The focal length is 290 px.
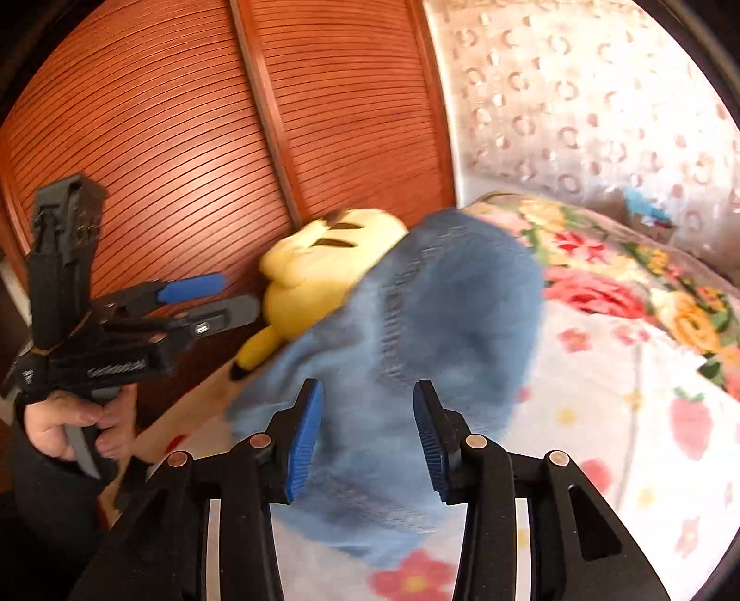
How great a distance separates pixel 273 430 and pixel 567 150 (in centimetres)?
193.4

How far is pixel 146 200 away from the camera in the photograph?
1.405 ft

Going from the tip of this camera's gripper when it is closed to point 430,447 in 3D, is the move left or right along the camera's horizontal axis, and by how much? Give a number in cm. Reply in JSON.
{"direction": "right", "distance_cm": 2.0}

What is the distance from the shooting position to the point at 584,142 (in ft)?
3.468

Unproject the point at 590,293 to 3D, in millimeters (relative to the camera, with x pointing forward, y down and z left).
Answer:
(603, -62, -603)

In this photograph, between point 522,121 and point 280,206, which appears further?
point 522,121

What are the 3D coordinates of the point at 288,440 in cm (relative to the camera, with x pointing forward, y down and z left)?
(7.9, 3.8, 2.5)

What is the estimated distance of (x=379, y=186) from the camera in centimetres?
82.5

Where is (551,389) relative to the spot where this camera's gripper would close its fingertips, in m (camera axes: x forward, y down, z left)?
(0.078, 0.027, -0.158)

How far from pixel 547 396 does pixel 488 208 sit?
1.005m

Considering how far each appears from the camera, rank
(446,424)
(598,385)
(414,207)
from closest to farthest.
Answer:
(446,424) < (598,385) < (414,207)

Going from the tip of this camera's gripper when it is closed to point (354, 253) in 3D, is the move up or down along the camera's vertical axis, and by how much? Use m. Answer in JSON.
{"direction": "up", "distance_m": 0.164}

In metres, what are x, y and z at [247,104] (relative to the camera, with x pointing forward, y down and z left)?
(0.487, -0.498, 0.285)

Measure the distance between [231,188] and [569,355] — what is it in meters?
0.699

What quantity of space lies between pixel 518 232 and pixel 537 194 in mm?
1028

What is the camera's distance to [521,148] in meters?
1.401

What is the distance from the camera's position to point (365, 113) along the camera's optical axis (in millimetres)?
681

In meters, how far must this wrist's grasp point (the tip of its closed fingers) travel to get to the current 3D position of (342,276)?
0.419

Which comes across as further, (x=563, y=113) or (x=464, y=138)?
(x=464, y=138)

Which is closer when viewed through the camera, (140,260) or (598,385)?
(598,385)

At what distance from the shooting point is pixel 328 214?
68.6 cm

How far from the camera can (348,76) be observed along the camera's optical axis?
1.924 feet

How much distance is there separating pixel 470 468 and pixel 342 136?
809mm

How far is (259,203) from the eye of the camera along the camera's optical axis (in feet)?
2.050

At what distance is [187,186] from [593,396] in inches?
29.76

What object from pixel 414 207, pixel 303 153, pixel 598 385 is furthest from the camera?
pixel 414 207

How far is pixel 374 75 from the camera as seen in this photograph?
0.635 m
